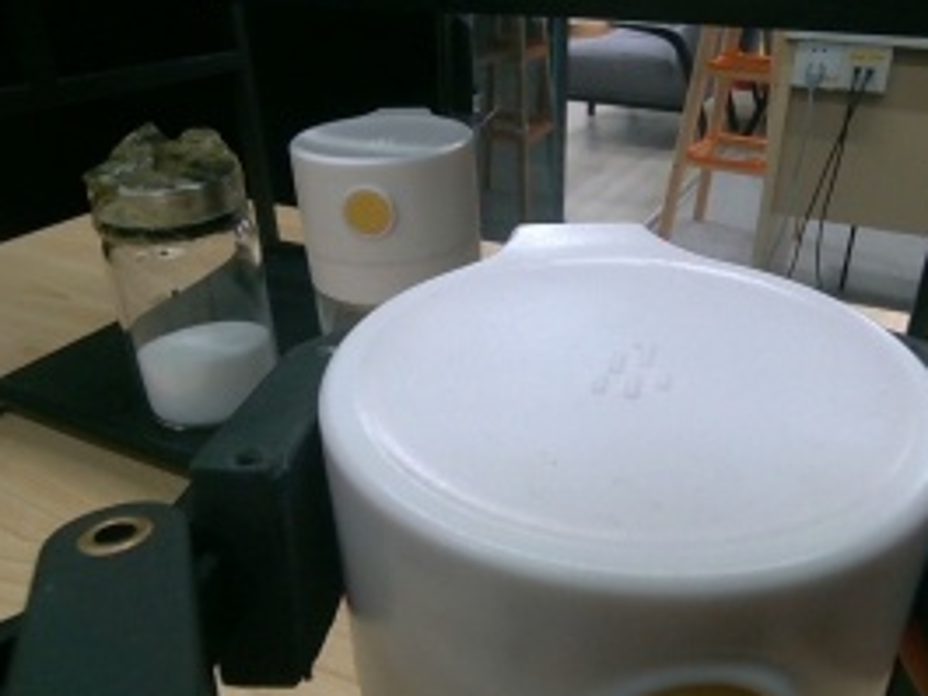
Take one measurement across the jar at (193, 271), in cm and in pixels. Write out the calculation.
Actual size ~ 5.6 cm
Endpoints: (116, 292), (261, 254)
Apparent size = sqrt((261 - 116)**2 + (292 - 254)**2) = 150 px
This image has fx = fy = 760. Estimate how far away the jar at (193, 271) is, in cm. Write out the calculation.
Depth = focal length * actual size / apparent size = 760 * 5.6 / 150 = 28.4 cm
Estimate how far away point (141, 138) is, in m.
0.290
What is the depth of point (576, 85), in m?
3.256
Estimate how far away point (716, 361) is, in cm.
6.7
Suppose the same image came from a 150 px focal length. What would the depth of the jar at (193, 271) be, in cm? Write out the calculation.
Depth = focal length * actual size / apparent size = 150 * 5.6 / 150 = 5.6 cm
